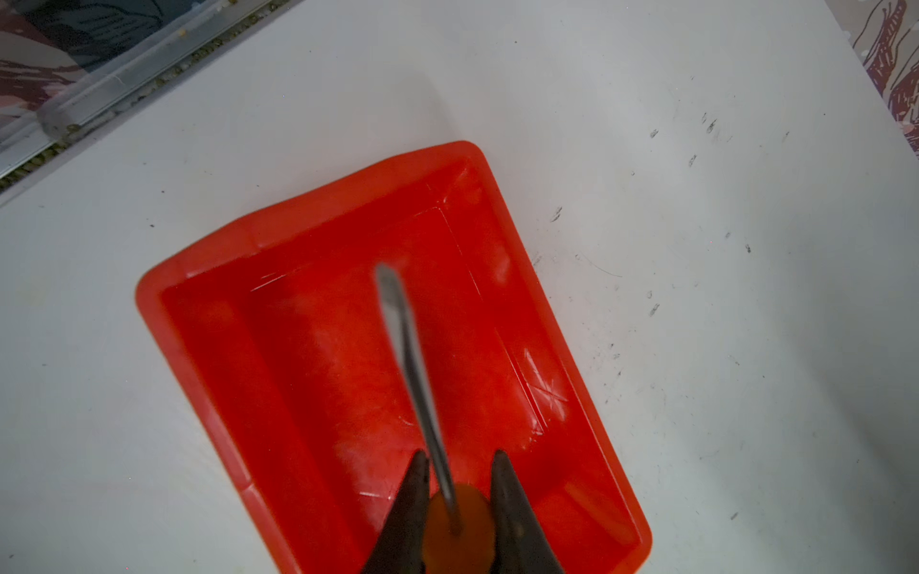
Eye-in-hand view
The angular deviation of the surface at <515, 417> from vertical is 89°.
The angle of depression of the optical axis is 74°.
